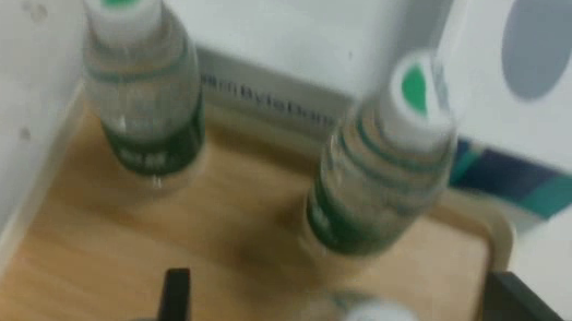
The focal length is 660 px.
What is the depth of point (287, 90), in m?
0.399
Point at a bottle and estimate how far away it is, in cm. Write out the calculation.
Position in the image: (141, 66)
Endpoints: (84, 80), (197, 63)
Span in the image = sqrt((197 - 84)^2 + (80 - 63)^2) = 114 px
Physical span: about 5.6 cm
Distance = focal length * physical span / span in the image = 660 * 5.6 / 114 = 32.4 cm
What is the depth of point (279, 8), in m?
0.483
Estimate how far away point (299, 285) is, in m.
0.420
